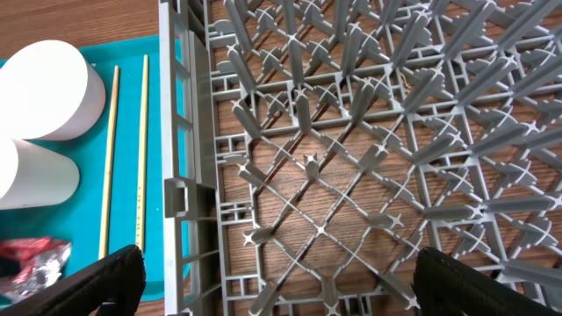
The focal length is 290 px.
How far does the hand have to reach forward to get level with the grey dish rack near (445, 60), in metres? 0.239 metres.
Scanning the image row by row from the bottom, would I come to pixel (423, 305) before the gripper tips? Yes.
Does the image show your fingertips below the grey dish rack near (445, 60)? Yes.
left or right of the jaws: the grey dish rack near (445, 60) Right.
